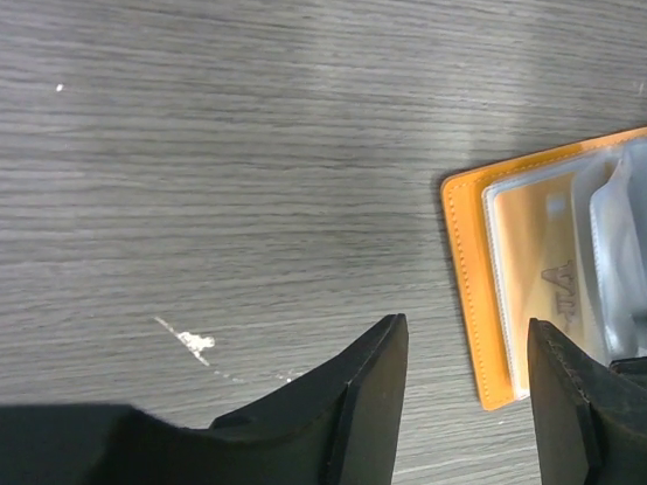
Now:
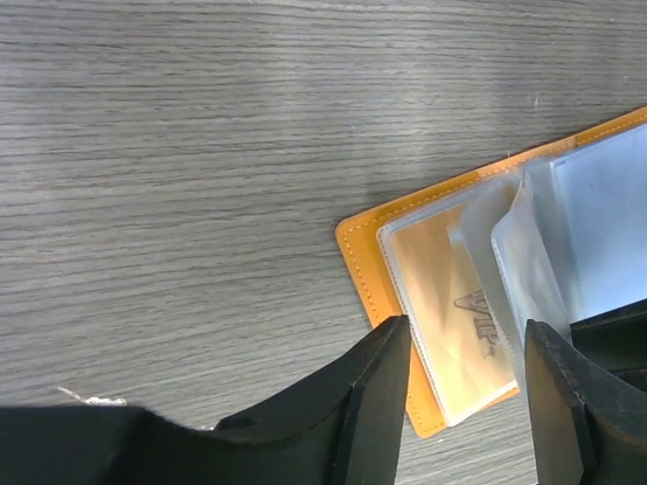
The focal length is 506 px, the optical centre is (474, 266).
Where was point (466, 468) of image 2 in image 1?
[521, 454]
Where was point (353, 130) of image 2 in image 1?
[466, 94]
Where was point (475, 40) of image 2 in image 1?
[593, 17]
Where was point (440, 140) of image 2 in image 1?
[546, 115]
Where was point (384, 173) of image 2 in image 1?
[489, 141]
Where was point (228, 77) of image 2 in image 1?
[358, 26]
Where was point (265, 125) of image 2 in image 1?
[385, 78]
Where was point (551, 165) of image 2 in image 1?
out of view
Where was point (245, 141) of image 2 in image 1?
[364, 93]
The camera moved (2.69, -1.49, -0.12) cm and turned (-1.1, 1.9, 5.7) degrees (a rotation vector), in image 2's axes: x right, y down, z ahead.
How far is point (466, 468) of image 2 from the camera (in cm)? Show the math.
Same point in image 1: (521, 454)
Lens distortion: small
With the camera's turn undone = (521, 454) rotated by (1.1, -1.9, -5.7) degrees = (522, 438)
Shift in x = 522 − 466 = 56 px
Pixels from centre = 522 − 474 = 48 px
Depth = (focal length × move right − pixels from centre × move ahead) ÷ shift = (506 × 2.69 − 48 × (-0.12)) ÷ 56 = (1361.14 − (-5.76)) ÷ 56 = 1366.9 ÷ 56 = 24.4 cm
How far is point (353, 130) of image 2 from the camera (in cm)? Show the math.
Same point in image 1: (466, 94)
Lens distortion: small
With the camera's turn undone = (466, 94) rotated by (1.1, -1.9, -5.7) degrees = (431, 85)
Shift in x = 431 − 353 = 78 px
Pixels from centre = 431 − 474 = -43 px
Depth = (focal length × move right − pixels from centre × move ahead) ÷ shift = (506 × 2.69 − (-43) × (-0.12)) ÷ 78 = (1361.14 − 5.16) ÷ 78 = 1355.98 ÷ 78 = 17.4 cm
